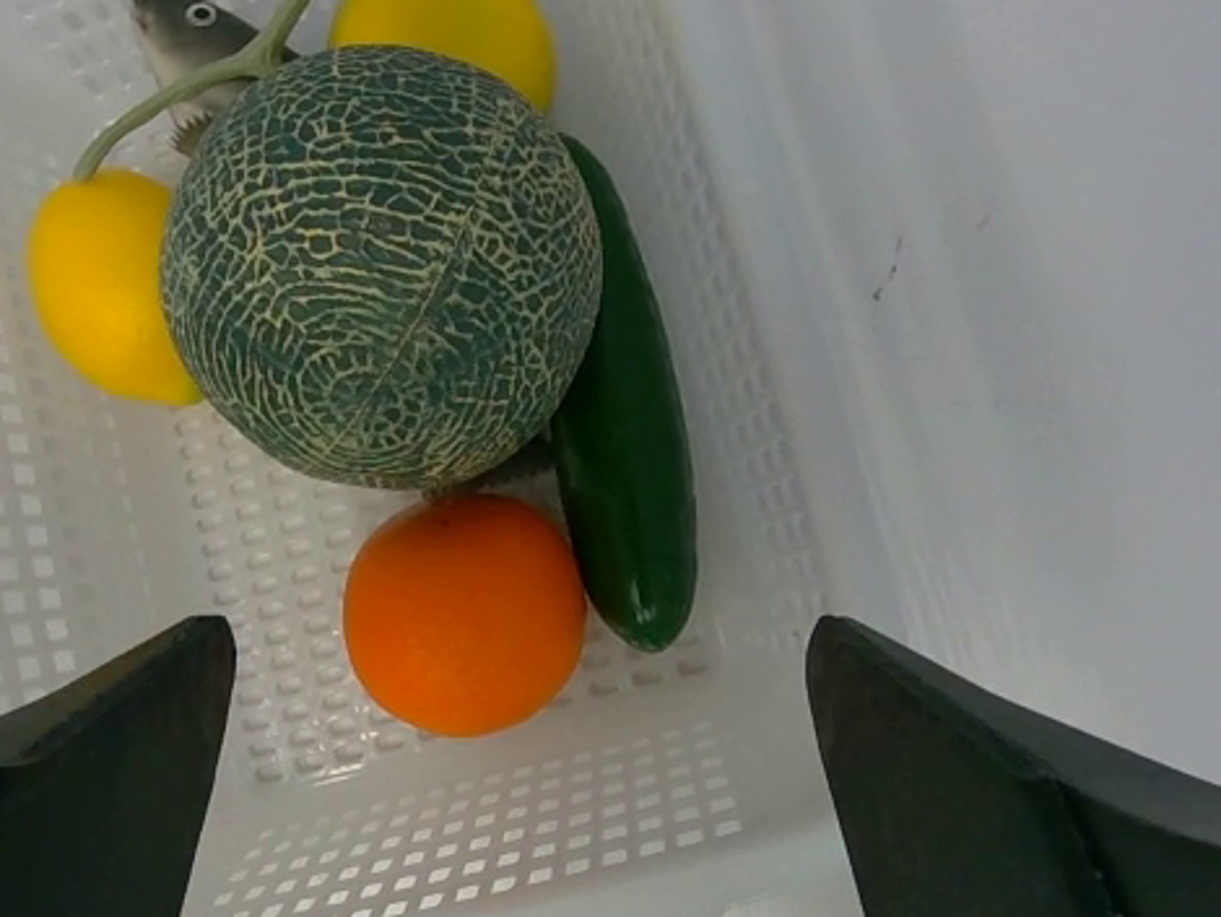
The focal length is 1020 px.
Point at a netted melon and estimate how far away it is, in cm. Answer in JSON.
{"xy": [380, 271], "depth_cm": 23.6}
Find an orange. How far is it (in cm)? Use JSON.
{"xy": [461, 596], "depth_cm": 29.0}
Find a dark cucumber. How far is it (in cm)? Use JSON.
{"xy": [616, 427], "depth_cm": 30.9}
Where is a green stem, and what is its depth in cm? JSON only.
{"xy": [266, 42], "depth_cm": 32.4}
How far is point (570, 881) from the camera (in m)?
0.263
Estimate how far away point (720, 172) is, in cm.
26.0
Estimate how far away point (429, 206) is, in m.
0.236
